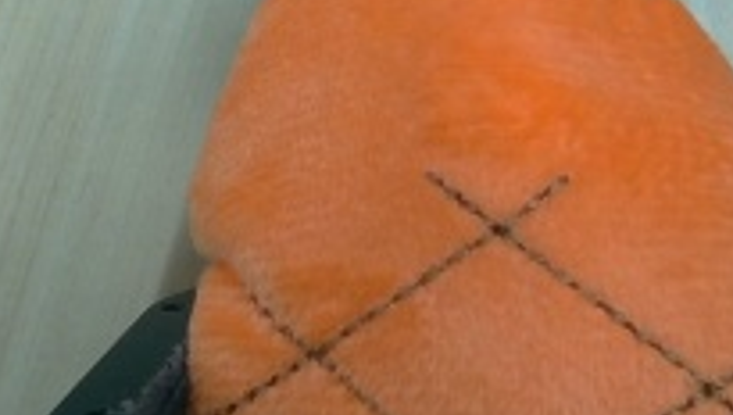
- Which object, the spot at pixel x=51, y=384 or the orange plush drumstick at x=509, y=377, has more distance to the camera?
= spot at pixel x=51, y=384
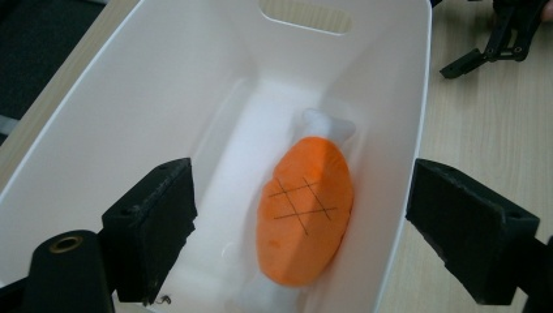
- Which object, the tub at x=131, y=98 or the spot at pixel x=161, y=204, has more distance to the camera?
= tub at x=131, y=98
